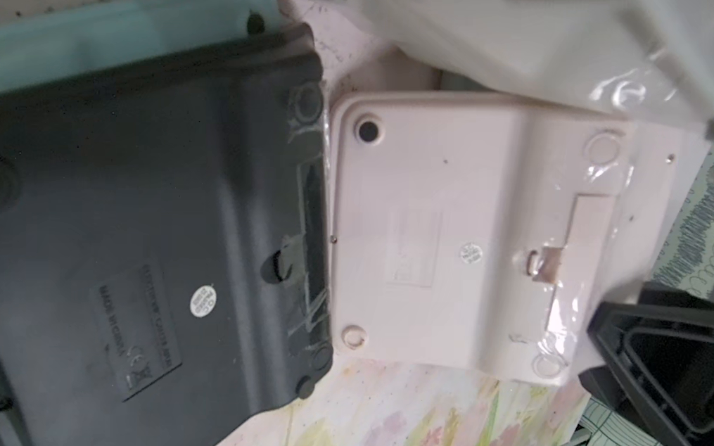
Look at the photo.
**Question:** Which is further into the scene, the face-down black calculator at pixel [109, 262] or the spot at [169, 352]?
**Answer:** the spot at [169, 352]

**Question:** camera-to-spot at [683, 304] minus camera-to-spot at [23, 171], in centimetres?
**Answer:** 19.3 centimeters

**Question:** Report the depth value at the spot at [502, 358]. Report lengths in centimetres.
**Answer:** 22.2 centimeters

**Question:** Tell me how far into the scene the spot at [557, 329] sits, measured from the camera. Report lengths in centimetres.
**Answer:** 21.5 centimeters

